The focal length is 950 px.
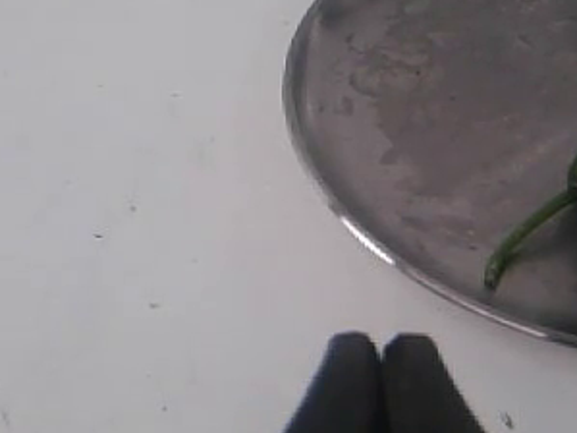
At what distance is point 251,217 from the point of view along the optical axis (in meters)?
0.32

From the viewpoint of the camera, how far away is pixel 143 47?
399 millimetres

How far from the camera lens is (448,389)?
3.90 inches

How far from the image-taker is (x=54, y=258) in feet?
1.04

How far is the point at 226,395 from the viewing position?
0.27 meters

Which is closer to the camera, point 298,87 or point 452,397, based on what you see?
point 452,397

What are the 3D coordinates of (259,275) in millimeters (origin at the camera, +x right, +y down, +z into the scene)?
(-9, 19, 304)

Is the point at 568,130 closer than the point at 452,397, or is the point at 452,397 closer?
the point at 452,397

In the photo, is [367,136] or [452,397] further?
[367,136]

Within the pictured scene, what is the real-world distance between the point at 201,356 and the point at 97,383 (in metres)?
0.03

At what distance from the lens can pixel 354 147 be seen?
34.0cm

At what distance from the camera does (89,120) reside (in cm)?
36.7

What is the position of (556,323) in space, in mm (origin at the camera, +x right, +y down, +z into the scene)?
(80, 32, 280)

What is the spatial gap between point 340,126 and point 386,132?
0.057 ft

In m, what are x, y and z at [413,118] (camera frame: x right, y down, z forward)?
(0.047, -0.036, 0.349)

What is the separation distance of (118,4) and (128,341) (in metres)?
0.19

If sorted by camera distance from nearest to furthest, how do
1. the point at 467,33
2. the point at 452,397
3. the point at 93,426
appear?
the point at 452,397, the point at 93,426, the point at 467,33

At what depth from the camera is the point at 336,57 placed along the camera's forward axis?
1.237 feet

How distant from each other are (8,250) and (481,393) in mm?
159

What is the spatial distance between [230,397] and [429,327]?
6.2 cm

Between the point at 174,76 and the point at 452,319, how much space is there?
6.37 inches

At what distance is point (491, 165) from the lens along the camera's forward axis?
0.33m

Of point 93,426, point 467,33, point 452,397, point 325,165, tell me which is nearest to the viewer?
point 452,397
